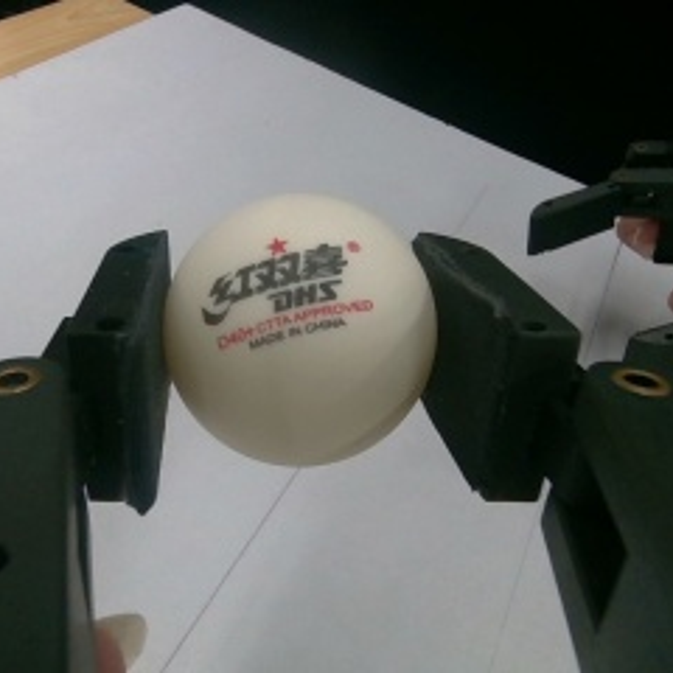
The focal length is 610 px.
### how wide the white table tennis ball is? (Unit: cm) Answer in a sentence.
The real-world width of the white table tennis ball is close to 4.2 cm.

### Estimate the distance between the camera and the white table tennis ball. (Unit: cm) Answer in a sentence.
From the lens, the white table tennis ball is about 8.9 cm away.

